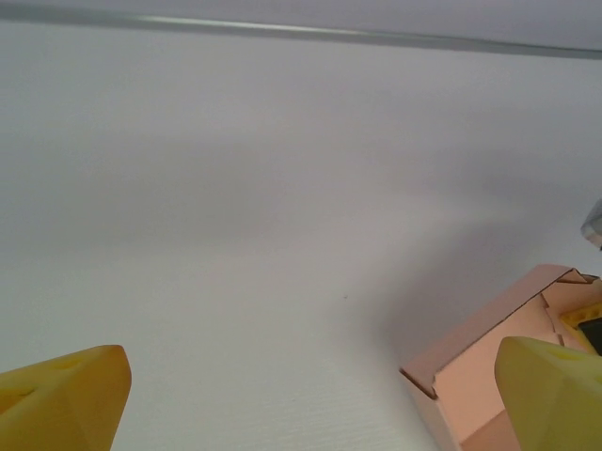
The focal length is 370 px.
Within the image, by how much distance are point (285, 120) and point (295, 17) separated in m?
0.176

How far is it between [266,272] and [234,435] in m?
0.134

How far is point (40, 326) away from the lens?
0.943ft

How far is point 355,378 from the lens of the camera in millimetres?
320

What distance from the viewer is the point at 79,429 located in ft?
0.250

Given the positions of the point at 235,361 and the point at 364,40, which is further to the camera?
the point at 364,40

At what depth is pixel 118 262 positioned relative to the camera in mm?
320

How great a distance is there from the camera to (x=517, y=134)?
0.497 m

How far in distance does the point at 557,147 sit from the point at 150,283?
544 millimetres

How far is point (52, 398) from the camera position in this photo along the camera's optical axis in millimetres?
69

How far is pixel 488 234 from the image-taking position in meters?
0.416

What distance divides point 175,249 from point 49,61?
0.846 ft

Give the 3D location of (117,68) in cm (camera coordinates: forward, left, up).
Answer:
(40.6, 20.1, 17.5)

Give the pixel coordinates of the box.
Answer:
(489,358)

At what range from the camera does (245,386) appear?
0.983 ft

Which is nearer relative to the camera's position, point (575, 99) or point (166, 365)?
point (166, 365)

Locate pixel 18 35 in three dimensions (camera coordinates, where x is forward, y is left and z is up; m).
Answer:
(0.398, 0.304, 0.207)

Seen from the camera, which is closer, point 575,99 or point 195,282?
point 195,282
